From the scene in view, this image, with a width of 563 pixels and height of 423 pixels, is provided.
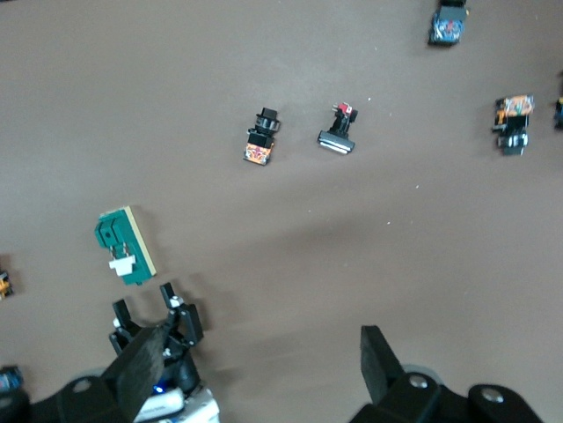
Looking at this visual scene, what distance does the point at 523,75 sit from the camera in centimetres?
45.4

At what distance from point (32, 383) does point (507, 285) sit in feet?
2.811

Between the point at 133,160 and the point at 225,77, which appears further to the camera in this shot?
the point at 133,160

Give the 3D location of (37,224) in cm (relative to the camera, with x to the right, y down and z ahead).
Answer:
(-40.8, 1.9, 55.9)

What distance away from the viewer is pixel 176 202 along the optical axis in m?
0.532

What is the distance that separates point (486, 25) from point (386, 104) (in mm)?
158

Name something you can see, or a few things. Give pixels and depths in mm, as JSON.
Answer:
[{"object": "switch", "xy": [124, 245], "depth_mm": 518}]

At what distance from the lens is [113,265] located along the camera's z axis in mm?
517

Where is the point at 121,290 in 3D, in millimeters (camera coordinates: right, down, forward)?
(-276, 132, 578)

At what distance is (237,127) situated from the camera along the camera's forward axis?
498 mm

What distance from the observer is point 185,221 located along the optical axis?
53.9 centimetres

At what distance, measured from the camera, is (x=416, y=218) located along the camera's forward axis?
510 mm

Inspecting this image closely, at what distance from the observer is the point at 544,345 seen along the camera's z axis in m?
0.543

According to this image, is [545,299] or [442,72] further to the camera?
[545,299]

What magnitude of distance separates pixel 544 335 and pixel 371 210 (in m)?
0.349

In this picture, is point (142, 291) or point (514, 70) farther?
point (142, 291)

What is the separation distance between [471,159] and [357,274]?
23.8cm

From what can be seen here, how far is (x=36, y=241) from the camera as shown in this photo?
56.6cm
